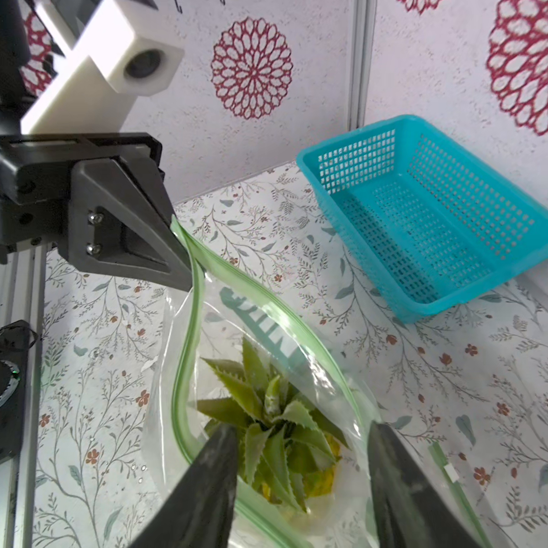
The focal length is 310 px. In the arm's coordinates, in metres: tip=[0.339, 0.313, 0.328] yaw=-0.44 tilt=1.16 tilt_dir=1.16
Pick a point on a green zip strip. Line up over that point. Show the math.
Green zip strip: pixel (208, 261)
Where the gripper would land: (319, 515)
Gap right in the picture ~ -0.058 m
Gap up in the picture ~ 0.094 m
Picture right, in the arm's axes = (cos(yaw), sin(yaw)) = (cos(-0.44), sin(-0.44)) = (0.905, -0.426)
Picture up, in the arm's axes = (-sin(yaw), cos(yaw)) = (0.426, 0.905)
Move = gap right * picture right + gap up * picture up = -0.058 * (0.905, -0.426) + 0.094 * (0.426, 0.905) = (-0.012, 0.110) m
Target = tip + move = (0.339, 0.313) + (-0.012, 0.110) = (0.327, 0.423) m
Distance to move = sqrt((-0.012)**2 + 0.110**2) = 0.111 m
Already lined up (within 0.02 m)? 0.111 >= 0.02, so no
